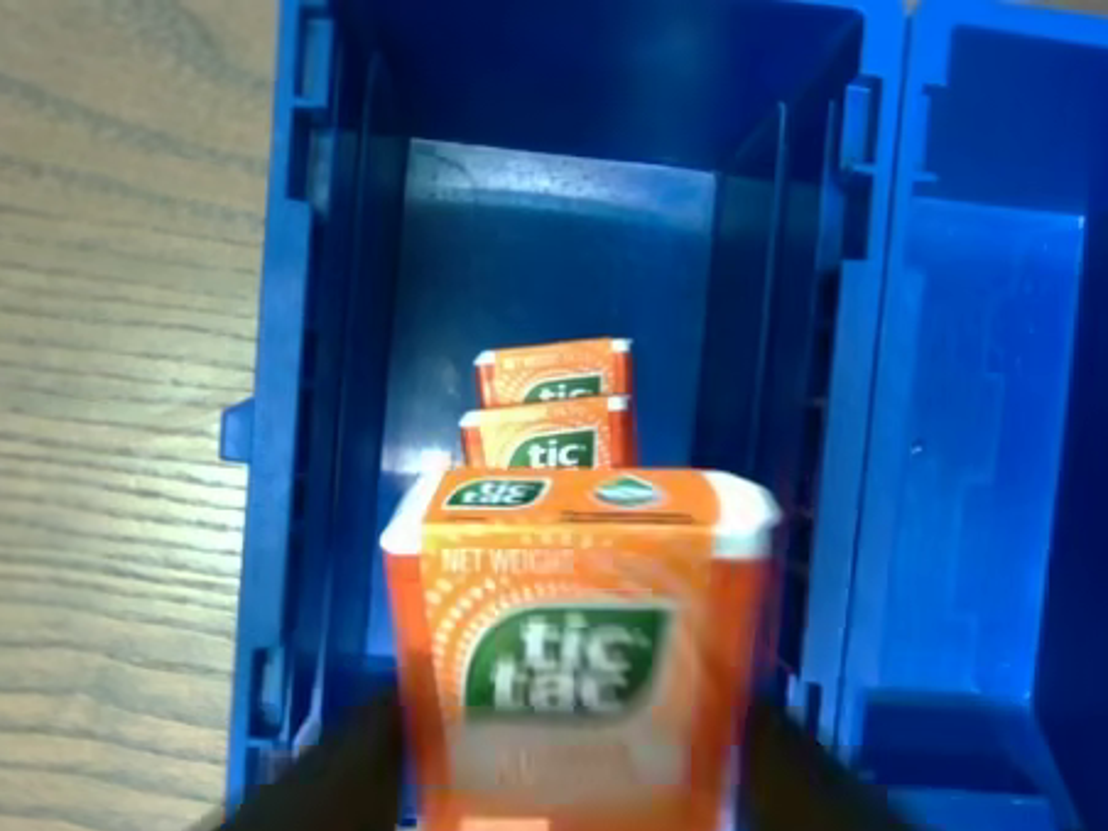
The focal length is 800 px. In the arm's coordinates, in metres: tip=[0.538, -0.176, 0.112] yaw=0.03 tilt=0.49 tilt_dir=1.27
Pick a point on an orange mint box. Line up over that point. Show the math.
Orange mint box: at (574, 643)
Where the gripper would land: (558, 737)
Gap right in the image ≈ -0.001 m
Gap up in the image ≈ 0.015 m
Image right, in the arm's axes = (cos(yaw), sin(yaw)) = (cos(0.03), sin(0.03)) = (1.000, 0.030)
Image up, in the arm's axes = (-sin(yaw), cos(yaw)) = (-0.030, 1.000)
Move = gap right × image right + gap up × image up = -0.001 × (1.000, 0.030) + 0.015 × (-0.030, 1.000) = (-0.001, 0.015) m
Target = tip + move = (0.538, -0.176) + (-0.001, 0.015) = (0.537, -0.161) m
Length of the move = √((-0.001)² + 0.015²) = 0.015 m
Lined up to begin with (within 0.02 m)? 0.015 < 0.02, so yes
